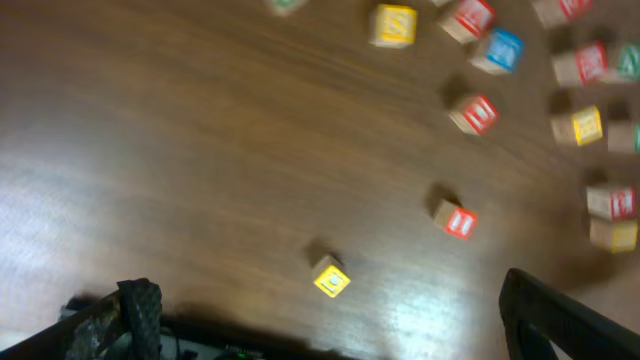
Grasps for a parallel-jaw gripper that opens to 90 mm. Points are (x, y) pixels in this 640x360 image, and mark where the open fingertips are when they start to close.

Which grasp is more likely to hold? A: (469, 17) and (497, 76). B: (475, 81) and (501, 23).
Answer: B

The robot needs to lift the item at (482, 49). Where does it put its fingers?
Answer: [[476, 82], [503, 23]]

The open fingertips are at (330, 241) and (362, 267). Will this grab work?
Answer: No

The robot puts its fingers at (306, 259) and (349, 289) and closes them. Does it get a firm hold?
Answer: Yes

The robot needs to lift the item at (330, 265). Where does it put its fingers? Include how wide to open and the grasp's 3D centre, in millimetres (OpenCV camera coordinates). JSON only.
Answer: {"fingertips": [[314, 288], [342, 252]], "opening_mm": 55, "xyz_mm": [9, 105, 381]}

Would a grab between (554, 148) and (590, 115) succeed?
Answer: Yes

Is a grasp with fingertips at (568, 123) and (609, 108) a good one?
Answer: No

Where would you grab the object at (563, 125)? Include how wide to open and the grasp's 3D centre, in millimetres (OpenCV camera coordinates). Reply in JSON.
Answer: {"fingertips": [[552, 101], [586, 147]], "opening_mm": 77, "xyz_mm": [291, -65, 376]}

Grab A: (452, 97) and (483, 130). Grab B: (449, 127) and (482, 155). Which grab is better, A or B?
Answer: A

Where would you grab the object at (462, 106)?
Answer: [[442, 135], [491, 89]]

